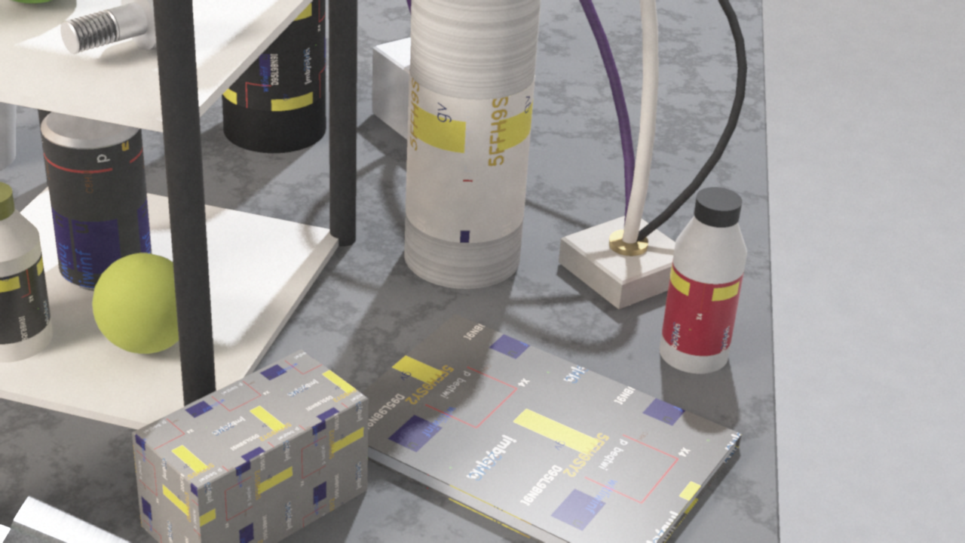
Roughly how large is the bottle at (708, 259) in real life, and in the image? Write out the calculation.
Physical size ≈ 13.1 cm
Endpoints: (690, 371), (721, 188)
Size in the image = √((721 - 690)² + (371 - 188)²) = 186 px
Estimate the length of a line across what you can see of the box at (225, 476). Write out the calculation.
Physical size ≈ 14.5 cm
Endpoints: (141, 518), (368, 407)
Size in the image = √((368 - 141)² + (518 - 407)²) = 253 px
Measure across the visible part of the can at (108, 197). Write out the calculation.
Physical size ≈ 6.4 cm
Endpoints: (51, 203), (146, 194)
Size in the image = √((146 - 51)² + (203 - 194)²) = 95 px
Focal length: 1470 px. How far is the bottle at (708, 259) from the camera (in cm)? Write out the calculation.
Depth = focal length × physical size / size in the image = 1470 × 13.1 / 186 = 103.5 cm
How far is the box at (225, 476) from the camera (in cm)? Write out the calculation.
Depth = focal length × physical size / size in the image = 1470 × 14.5 / 253 = 84.2 cm
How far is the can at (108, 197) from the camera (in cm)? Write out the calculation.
Depth = focal length × physical size / size in the image = 1470 × 6.4 / 95 = 99.0 cm
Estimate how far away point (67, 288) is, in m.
1.041
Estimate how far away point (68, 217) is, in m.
1.005
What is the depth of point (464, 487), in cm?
88.3
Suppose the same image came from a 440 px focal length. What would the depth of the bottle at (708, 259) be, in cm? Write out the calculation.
Depth = focal length × physical size / size in the image = 440 × 13.1 / 186 = 31.0 cm
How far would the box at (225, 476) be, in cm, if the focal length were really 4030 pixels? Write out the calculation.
Depth = focal length × physical size / size in the image = 4030 × 14.5 / 253 = 231.0 cm
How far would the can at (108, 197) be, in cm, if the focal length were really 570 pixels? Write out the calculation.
Depth = focal length × physical size / size in the image = 570 × 6.4 / 95 = 38.4 cm
